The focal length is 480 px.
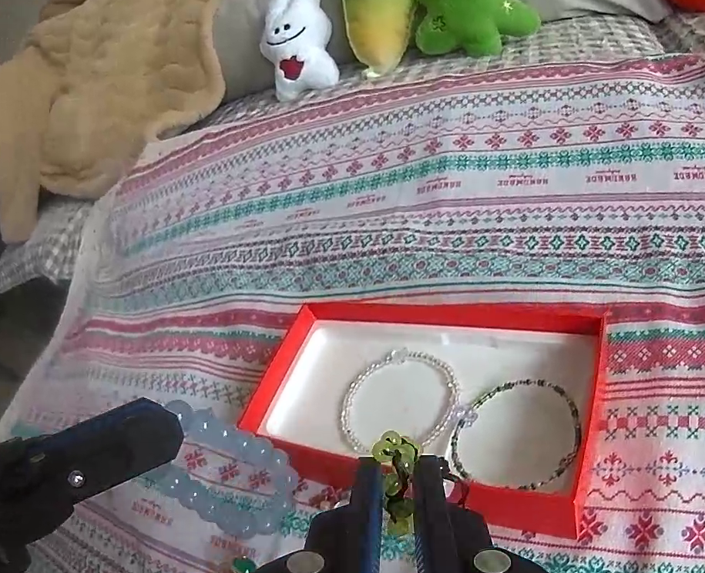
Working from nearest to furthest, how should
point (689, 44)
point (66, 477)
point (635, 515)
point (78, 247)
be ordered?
1. point (66, 477)
2. point (635, 515)
3. point (689, 44)
4. point (78, 247)

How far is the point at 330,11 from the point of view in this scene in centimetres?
64.4

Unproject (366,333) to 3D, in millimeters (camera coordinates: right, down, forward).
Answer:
(8, 28, 278)

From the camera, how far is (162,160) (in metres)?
0.68

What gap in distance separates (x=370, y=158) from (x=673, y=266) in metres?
0.30

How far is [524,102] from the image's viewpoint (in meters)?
0.40

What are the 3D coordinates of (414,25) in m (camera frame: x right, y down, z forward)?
(0.080, -0.380, 0.610)

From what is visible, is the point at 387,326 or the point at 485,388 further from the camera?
the point at 387,326

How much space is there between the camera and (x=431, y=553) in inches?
3.00

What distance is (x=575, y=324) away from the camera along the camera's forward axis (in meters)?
0.21

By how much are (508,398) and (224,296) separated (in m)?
0.27

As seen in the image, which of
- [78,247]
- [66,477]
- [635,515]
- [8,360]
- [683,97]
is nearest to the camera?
[66,477]

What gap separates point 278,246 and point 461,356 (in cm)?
23.1

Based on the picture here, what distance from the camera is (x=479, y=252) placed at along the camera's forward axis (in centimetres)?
32.0

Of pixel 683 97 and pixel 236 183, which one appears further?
pixel 236 183

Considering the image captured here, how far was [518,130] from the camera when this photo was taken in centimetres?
38.5

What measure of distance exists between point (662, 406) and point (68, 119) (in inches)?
46.20

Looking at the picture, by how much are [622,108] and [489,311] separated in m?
0.26

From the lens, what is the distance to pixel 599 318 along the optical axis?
7.76 inches

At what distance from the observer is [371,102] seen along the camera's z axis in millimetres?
498

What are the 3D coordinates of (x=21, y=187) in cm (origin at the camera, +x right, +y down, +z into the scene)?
(-84.5, -28.0, 98.1)

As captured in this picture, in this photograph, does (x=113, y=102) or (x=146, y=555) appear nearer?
(x=146, y=555)

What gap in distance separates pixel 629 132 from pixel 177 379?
421mm
